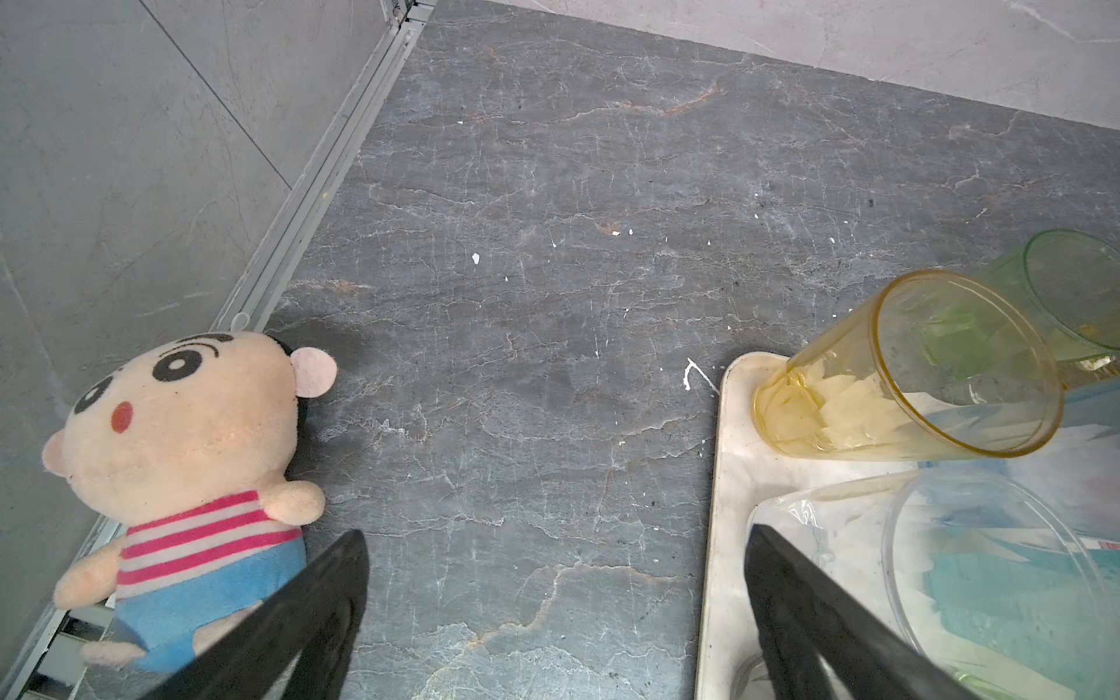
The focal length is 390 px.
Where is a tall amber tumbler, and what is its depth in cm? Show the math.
Location: (869, 399)
Opposite edges: (905, 275), (908, 459)
Size in the image = √((908 − 905)² + (459 − 275)²) = 184 px
True size ≈ 8.2 cm
Depth = focal length × true size / size in the image = 390 × 8.2 / 184 = 17.4 cm
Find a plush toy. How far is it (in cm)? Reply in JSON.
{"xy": [172, 448], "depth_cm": 20.5}
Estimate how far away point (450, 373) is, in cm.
30.9
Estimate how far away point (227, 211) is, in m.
0.355
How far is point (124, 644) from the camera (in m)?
0.188
